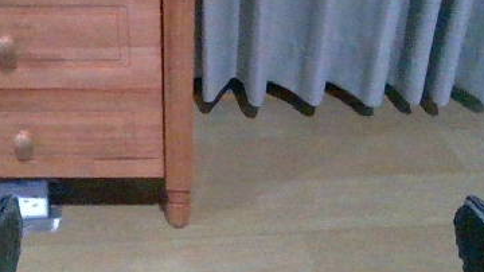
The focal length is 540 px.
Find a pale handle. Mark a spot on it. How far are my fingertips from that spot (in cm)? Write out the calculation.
Where the fingertips would meet: pixel (232, 217), depth: about 10.0 cm
Pale handle: pixel (4, 46), depth: about 67.0 cm
Ahead = object depth - fingertip depth = 67.0 - 10.0 = 57.0 cm
Right of the fingertips: about -24.1 cm
Down from the fingertips: about -8.6 cm
Total distance = sqrt(ahead^2 + right^2 + down^2) = sqrt(57.0^2 + (-24.1)^2 + (-8.6)^2) = 62.5 cm
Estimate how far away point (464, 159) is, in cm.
101.0
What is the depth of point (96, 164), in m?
0.772
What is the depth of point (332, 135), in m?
1.084
